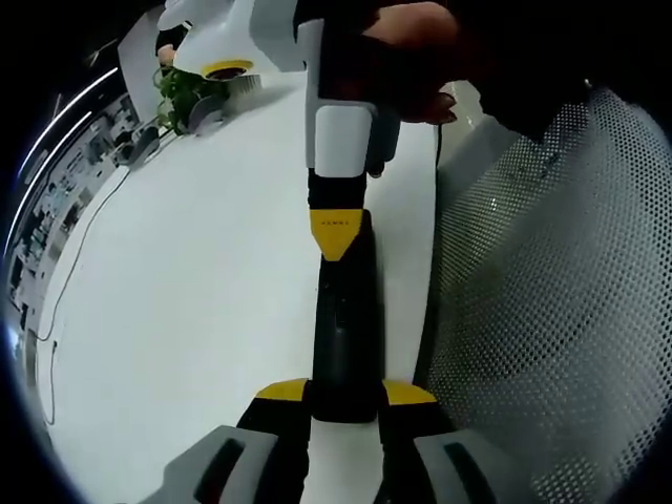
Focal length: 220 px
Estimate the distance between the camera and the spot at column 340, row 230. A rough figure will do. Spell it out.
Eleven centimetres.
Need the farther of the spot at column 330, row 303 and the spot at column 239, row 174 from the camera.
The spot at column 239, row 174.
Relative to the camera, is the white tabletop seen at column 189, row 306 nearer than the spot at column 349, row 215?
No.
